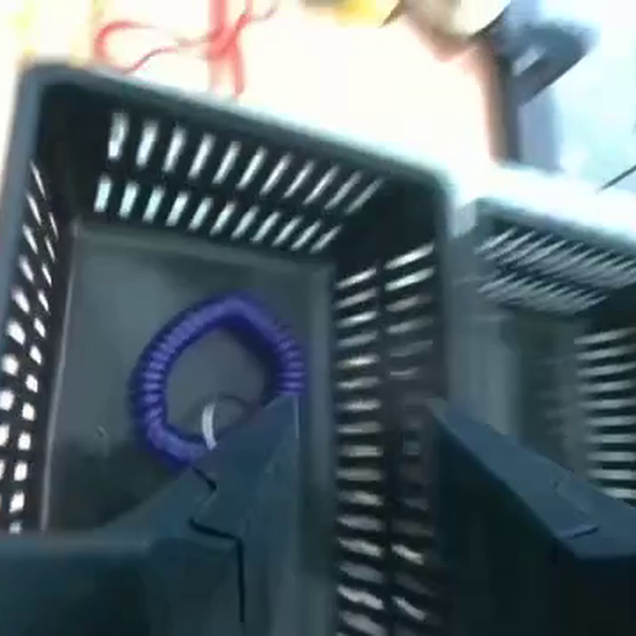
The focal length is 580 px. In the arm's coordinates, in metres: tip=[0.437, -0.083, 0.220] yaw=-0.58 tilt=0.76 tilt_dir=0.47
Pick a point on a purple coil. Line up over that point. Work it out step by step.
Purple coil: pixel (232, 311)
Spot straight below the gripper: (152, 462)
Error right in the image ≈ -0.009 m, after correcting for the viewing angle (in raw pixels, the point is right of the landing spot)
Error up in the image ≈ 0.039 m
Image right, in the arm's axes = (cos(yaw), sin(yaw)) = (cos(-0.58), sin(-0.58)) = (0.836, -0.548)
Image up, in the arm's axes = (-sin(yaw), cos(yaw)) = (0.548, 0.836)
Move = error right · image right + error up · image up = -0.009 · (0.836, -0.548) + 0.039 · (0.548, 0.836) = (0.014, 0.038) m
Goal = tip + move = (0.437, -0.083) + (0.014, 0.038) = (0.451, -0.045) m
Distance to move = √(0.014² + 0.038²) = 0.040 m
Lined up before the move (within 0.02 m)? 0.040 ≥ 0.02, so no
